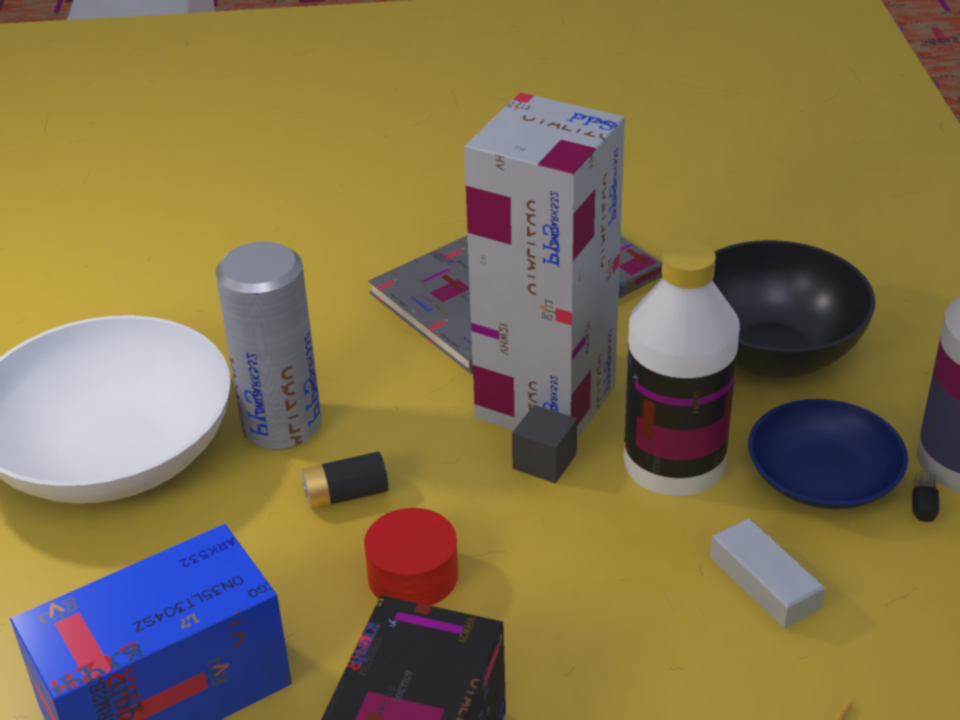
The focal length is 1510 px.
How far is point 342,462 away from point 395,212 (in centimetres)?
32.2

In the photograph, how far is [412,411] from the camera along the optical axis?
1013 millimetres

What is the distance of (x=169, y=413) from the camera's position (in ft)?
3.315

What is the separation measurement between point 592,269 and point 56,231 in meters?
0.492

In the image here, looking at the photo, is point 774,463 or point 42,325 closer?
point 774,463

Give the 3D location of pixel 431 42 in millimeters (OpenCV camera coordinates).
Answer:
(-46, -301, 1430)

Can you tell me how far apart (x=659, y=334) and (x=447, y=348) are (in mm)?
222

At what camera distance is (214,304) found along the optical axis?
1.114m

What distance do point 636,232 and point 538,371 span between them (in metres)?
0.259

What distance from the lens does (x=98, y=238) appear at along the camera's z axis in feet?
3.891

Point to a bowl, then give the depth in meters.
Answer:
[792,305], 1.076 meters

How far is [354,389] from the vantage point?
1.033 metres

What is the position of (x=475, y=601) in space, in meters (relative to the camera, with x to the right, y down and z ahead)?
(-0.003, 0.141, 0.879)

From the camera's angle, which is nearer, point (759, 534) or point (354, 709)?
point (354, 709)

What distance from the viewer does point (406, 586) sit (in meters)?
0.864

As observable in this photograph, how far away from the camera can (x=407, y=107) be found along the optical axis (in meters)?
1.335

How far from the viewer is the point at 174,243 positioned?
1.178 meters

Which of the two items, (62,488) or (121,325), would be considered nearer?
(62,488)
